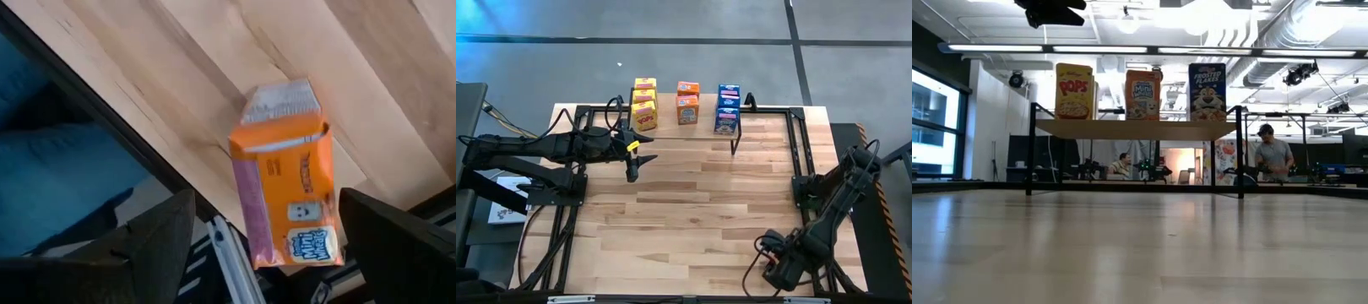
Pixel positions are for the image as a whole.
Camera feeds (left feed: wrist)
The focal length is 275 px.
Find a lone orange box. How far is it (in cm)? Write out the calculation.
Pixel: (288, 197)
Endpoints: (236, 179), (333, 171)
Apparent size = √((333 − 236)² + (179 − 171)²) = 97 px
Physical size ≈ 4.0 cm
Distance = focal length × physical size / apparent size = 275 × 4.0 / 97 = 11.3 cm
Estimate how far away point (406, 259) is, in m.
0.07
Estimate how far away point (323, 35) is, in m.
0.20
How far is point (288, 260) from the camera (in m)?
0.13
